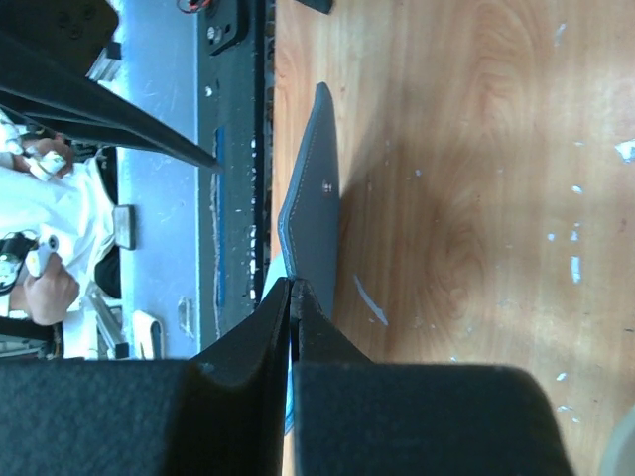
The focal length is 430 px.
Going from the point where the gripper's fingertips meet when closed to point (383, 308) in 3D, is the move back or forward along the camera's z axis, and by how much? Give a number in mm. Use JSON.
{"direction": "forward", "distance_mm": 72}

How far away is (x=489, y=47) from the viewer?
16.5cm

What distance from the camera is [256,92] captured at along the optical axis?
0.327m

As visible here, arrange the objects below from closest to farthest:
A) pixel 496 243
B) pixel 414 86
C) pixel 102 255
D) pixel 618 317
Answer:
1. pixel 618 317
2. pixel 496 243
3. pixel 414 86
4. pixel 102 255

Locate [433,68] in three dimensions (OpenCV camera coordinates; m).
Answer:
(0.051, -0.074, 0.187)

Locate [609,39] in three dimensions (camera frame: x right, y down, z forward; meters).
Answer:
(0.090, -0.061, 0.131)

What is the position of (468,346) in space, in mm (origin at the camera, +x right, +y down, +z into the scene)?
(63, 45, 179)

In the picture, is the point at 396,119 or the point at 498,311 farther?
the point at 396,119

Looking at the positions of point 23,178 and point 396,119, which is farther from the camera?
point 23,178

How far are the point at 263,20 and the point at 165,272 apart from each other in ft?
1.180

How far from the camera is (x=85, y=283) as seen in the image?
1091mm

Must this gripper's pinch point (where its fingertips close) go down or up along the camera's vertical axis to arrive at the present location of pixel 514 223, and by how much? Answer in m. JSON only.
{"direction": "up", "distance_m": 0.024}

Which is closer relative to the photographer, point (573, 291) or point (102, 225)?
point (573, 291)

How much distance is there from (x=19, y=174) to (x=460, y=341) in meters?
1.229

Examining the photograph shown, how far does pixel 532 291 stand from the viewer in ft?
0.510

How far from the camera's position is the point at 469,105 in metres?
0.173

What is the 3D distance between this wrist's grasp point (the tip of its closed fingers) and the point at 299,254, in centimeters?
1.4

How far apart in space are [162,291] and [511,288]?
50.4cm

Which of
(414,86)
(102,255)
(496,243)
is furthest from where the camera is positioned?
(102,255)

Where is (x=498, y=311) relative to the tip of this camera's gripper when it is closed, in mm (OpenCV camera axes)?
(79, 10, 18)

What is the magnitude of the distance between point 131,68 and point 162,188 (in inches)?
9.38

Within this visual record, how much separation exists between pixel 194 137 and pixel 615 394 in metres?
0.406

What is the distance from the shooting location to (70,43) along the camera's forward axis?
17.3 cm

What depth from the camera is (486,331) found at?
172mm

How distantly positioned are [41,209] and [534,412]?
1.286 m

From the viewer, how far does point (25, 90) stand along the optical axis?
13.4 centimetres

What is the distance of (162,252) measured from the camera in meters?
0.569
